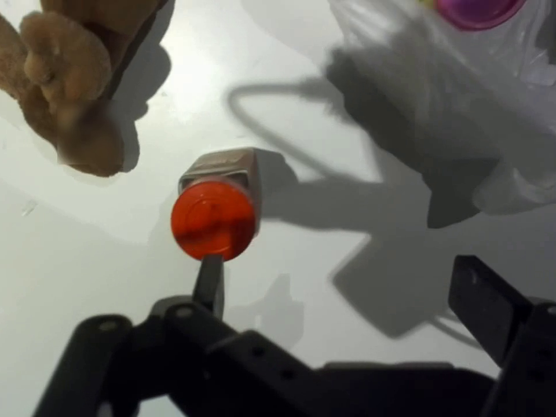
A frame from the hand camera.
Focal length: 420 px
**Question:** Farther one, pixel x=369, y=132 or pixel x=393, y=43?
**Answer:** pixel x=369, y=132

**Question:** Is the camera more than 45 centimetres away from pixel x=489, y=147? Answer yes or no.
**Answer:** no

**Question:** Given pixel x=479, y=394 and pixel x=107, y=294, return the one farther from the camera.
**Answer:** pixel x=107, y=294

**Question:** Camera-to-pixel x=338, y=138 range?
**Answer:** approximately 31.0 centimetres

